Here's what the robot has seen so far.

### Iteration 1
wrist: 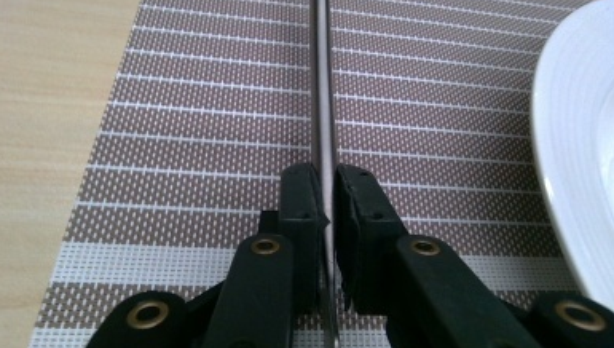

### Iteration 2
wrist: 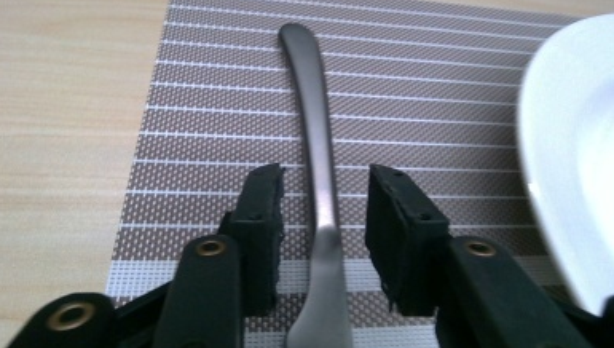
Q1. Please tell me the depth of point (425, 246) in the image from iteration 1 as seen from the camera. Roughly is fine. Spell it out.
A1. seventy-two millimetres

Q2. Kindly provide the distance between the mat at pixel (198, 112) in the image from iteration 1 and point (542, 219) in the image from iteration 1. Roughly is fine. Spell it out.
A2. one hundred thirty-two millimetres

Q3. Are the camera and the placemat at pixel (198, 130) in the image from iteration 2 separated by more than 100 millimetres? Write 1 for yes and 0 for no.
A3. 1

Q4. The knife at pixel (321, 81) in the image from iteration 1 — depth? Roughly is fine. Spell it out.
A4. one hundred three millimetres

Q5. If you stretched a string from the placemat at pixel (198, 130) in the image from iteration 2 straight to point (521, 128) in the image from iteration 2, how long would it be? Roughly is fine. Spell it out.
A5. one hundred seventeen millimetres

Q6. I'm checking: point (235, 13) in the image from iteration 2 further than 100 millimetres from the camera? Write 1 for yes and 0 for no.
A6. 1

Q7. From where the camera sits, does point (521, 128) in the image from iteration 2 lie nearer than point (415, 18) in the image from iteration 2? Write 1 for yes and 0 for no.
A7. 1

